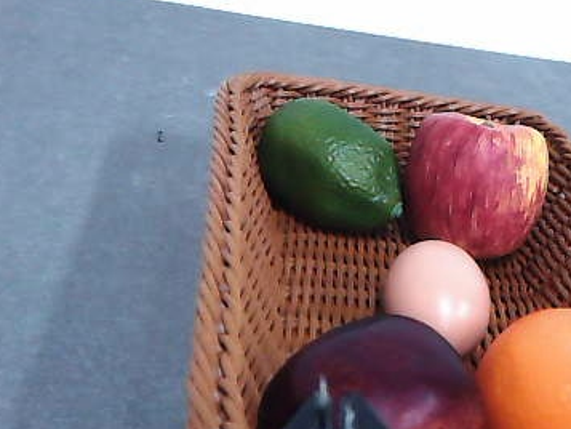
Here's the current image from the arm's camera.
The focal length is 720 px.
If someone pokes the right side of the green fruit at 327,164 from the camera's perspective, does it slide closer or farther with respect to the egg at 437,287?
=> Farther
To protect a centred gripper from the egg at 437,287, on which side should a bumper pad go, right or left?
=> Right
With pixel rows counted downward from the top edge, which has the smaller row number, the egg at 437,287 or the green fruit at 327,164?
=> The green fruit
